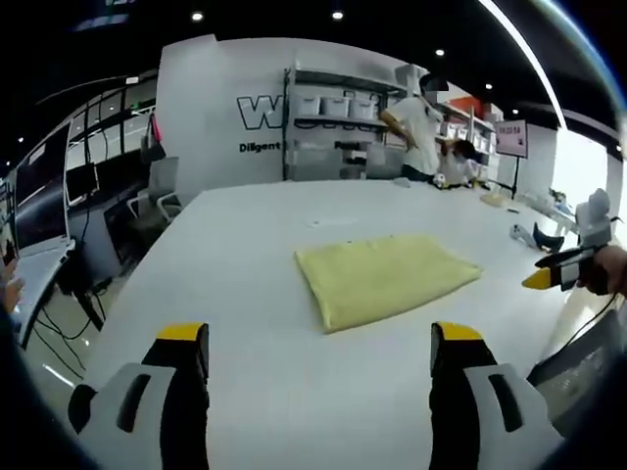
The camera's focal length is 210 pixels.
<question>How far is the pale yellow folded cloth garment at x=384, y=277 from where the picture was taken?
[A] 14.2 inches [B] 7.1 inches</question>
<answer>[A] 14.2 inches</answer>
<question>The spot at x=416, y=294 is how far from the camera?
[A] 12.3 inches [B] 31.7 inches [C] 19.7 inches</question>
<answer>[A] 12.3 inches</answer>
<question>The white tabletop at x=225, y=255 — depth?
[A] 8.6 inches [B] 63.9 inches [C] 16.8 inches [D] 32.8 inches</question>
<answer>[C] 16.8 inches</answer>
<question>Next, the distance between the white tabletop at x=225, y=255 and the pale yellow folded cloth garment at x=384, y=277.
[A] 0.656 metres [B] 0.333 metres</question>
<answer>[B] 0.333 metres</answer>
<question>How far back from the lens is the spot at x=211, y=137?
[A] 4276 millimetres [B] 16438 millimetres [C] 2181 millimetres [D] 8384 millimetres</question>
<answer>[C] 2181 millimetres</answer>
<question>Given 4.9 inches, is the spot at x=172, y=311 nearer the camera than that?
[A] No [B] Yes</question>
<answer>[A] No</answer>
